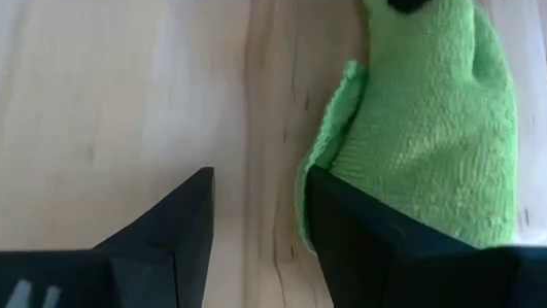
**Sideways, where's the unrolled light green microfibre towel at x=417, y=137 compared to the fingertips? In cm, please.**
4.7 cm right

